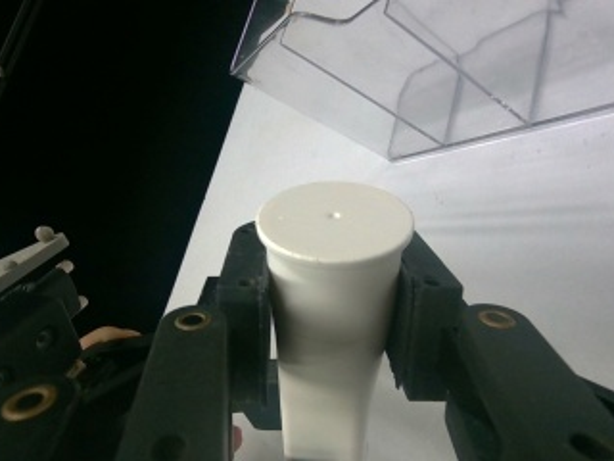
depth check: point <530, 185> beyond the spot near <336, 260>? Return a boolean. true
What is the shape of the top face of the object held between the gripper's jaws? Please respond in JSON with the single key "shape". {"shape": "round"}
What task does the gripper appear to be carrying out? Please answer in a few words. Grasping a white object
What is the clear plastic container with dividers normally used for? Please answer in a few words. Storing and organising small items
